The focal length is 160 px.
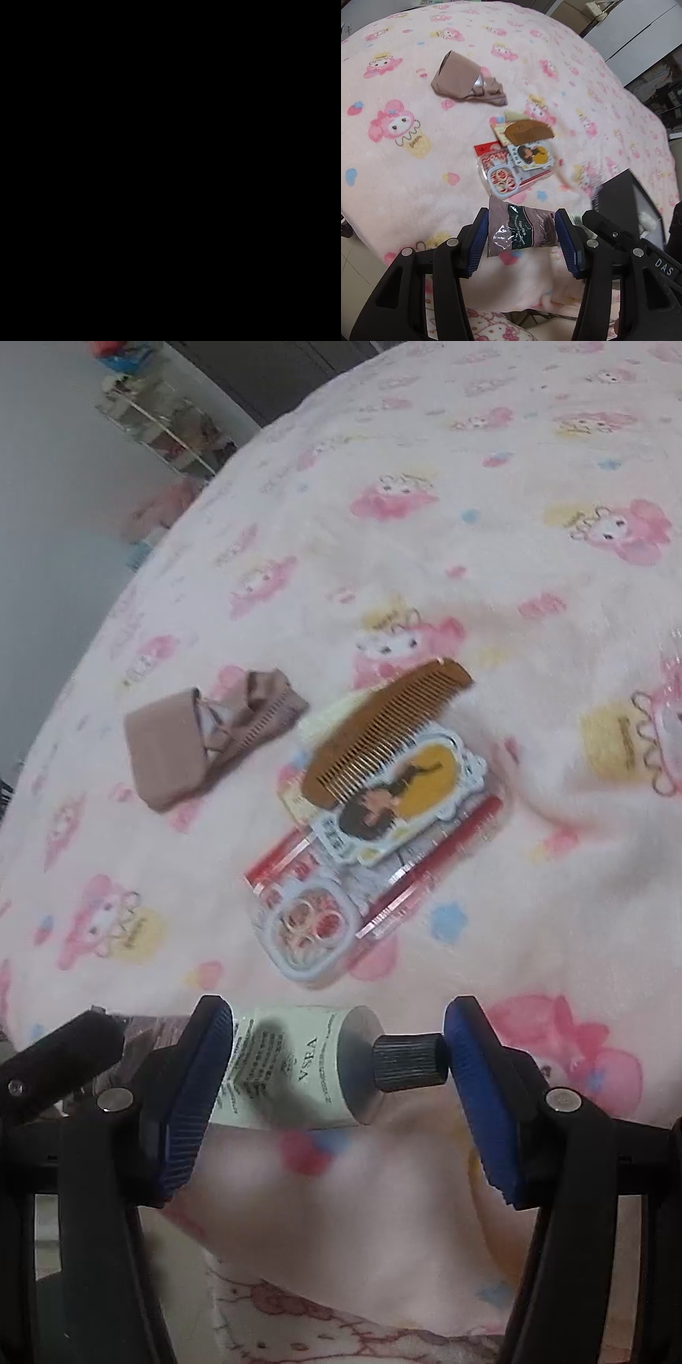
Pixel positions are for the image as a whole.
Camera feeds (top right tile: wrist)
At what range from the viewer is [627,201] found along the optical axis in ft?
0.840

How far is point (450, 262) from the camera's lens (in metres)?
0.062

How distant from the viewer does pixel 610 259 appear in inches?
2.28

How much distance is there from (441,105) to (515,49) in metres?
0.312

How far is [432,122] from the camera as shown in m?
0.225

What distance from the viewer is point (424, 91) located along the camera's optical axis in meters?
0.226

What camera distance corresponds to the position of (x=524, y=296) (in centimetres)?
18.8

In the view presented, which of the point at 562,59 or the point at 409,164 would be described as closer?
the point at 409,164

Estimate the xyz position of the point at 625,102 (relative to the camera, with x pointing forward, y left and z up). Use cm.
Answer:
(73.7, -68.5, 42.2)

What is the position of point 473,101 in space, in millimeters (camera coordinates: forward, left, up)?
(284, 73, 132)

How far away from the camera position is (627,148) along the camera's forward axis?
1.757 feet

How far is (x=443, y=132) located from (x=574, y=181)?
0.887ft

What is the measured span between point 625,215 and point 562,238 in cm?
24.3

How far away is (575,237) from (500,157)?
0.659 feet

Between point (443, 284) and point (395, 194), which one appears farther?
point (395, 194)

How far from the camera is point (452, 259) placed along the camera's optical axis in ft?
0.217

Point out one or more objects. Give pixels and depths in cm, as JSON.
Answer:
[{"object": "crinkled mauve foil sachet", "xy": [520, 229], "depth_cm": 11.3}]

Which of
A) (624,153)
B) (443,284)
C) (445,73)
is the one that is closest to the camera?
(443,284)
